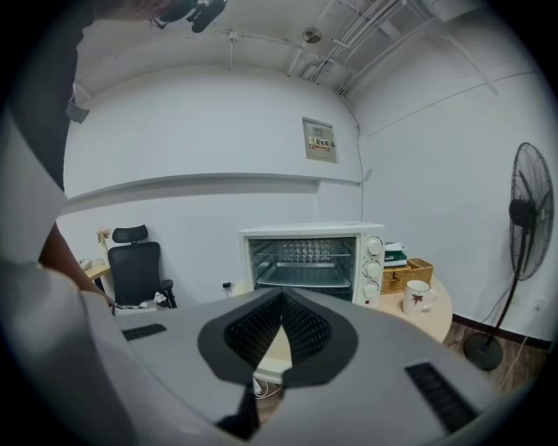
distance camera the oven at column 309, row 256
approximately 0.609 metres
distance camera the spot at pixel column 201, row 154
approximately 1.006 metres
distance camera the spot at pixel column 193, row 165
approximately 0.991 metres
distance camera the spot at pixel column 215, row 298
approximately 1.219 metres
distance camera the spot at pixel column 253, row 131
approximately 1.140 metres
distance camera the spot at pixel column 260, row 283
approximately 0.420 metres
